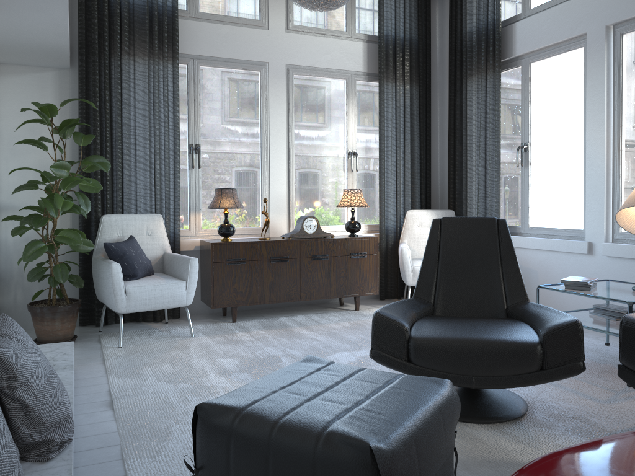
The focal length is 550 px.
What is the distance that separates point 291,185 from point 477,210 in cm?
162

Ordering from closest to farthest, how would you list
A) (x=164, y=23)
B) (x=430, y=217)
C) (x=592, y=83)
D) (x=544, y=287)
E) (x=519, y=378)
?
(x=519, y=378) → (x=544, y=287) → (x=592, y=83) → (x=164, y=23) → (x=430, y=217)

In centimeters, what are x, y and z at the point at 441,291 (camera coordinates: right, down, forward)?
(61, 37, 271)

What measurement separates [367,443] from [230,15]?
4.05m

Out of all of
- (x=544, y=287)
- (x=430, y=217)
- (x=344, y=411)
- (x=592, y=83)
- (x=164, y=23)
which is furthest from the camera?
(x=430, y=217)

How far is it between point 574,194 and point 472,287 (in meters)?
1.86

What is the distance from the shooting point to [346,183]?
4.98 metres

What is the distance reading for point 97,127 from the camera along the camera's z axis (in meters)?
3.97

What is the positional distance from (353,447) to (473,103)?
4.10m

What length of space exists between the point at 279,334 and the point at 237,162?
1.58 m

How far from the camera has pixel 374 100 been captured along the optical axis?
5099 mm

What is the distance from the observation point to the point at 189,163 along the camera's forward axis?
14.4 ft

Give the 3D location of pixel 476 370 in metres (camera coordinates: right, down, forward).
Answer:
(0.62, 0.60, 2.14)

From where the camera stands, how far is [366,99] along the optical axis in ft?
16.6

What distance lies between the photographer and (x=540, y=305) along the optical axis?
2.47 meters

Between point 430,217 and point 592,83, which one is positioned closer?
point 592,83

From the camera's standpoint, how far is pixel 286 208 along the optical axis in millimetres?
4750

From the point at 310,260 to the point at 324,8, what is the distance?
1.91 metres

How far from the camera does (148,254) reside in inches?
158

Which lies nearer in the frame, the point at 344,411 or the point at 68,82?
the point at 344,411

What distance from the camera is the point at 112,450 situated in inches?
78.8

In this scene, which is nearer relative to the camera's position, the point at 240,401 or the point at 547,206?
the point at 240,401

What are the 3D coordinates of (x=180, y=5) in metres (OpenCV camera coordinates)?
(-1.09, -1.68, 4.37)
